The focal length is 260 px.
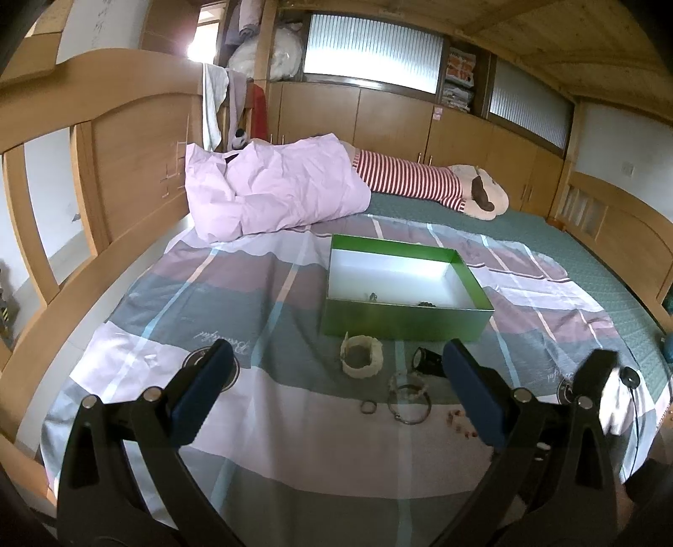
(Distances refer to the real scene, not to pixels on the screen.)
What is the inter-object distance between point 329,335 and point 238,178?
474mm

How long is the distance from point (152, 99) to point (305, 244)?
0.494m

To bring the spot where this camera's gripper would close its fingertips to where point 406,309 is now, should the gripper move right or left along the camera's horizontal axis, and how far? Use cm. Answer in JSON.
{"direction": "right", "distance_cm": 9.8}

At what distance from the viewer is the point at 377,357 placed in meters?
0.319

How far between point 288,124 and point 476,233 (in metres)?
0.987

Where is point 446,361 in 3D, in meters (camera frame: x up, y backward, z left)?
(-0.042, -0.103, -0.049)

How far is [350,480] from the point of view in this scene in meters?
0.201

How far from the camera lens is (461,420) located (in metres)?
0.266

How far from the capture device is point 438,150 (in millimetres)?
1177

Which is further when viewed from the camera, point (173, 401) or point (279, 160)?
point (279, 160)

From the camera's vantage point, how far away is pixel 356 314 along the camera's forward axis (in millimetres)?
355

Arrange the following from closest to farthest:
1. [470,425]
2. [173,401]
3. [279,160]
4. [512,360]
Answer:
[173,401] → [470,425] → [512,360] → [279,160]

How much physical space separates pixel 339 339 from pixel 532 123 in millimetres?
1704

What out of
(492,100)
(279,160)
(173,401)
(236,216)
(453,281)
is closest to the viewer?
(173,401)

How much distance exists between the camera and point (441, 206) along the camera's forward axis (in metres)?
1.038

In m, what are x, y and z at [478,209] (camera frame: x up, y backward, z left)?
(0.247, -0.968, -0.603)

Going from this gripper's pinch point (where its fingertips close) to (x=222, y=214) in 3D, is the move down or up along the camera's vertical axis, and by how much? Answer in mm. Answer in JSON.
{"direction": "up", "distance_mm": 153}

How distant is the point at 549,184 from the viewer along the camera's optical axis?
1212 millimetres

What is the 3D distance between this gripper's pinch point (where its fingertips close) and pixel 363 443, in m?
0.200

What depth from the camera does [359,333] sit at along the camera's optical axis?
377mm

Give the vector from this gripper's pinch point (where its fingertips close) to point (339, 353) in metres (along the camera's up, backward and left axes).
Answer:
(-0.087, -0.223, -0.004)

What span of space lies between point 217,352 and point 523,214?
1.685 m

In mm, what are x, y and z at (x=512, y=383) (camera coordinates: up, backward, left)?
(-187, -313, -281)

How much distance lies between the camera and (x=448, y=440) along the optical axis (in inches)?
9.61

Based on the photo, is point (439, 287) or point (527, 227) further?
point (527, 227)

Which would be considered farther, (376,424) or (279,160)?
(279,160)

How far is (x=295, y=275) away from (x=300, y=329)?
141mm
